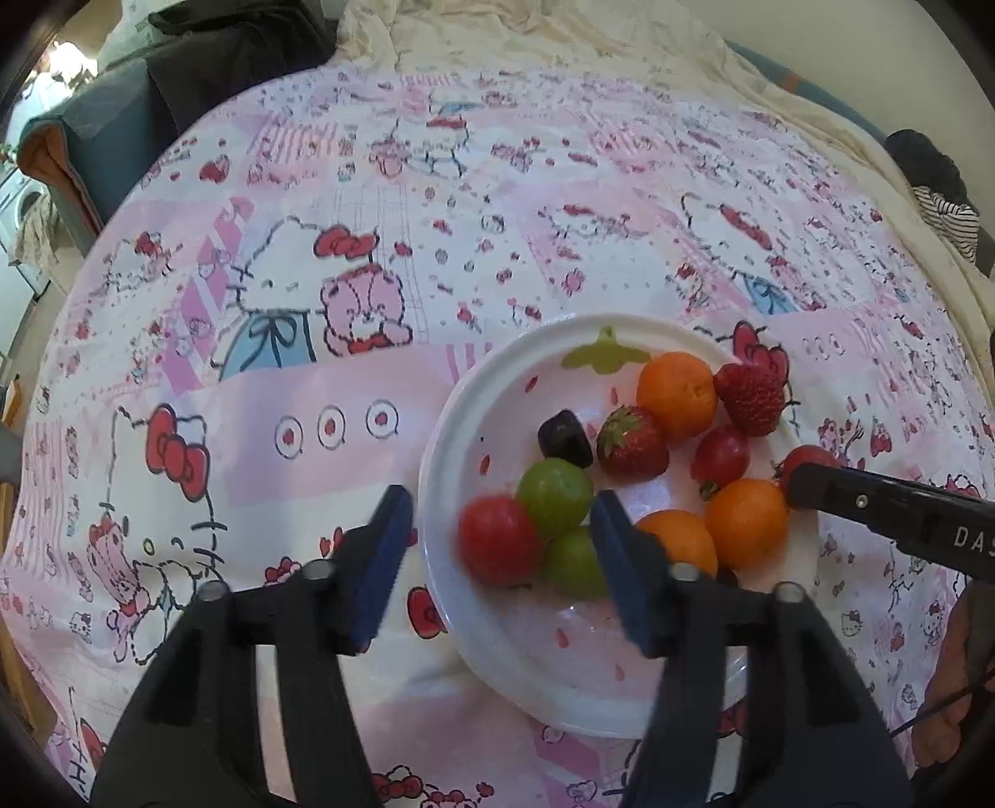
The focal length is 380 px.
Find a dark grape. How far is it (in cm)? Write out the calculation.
Location: (563, 438)
Endpoints: (542, 453), (585, 434)
Apparent size = sqrt((585 - 542)**2 + (453 - 434)**2) = 47 px
True size ~ 2.0 cm
Depth = focal length * true size / apparent size = 380 * 2.0 / 47 = 16.2 cm
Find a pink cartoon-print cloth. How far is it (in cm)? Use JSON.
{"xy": [349, 206], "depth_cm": 22.8}
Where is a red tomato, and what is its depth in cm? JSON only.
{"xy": [497, 541], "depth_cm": 12.6}
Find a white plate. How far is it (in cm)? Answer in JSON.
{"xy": [559, 677], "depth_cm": 11.6}
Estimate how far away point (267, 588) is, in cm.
6.8
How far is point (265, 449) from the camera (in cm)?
14.4
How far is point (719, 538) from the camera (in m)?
0.138
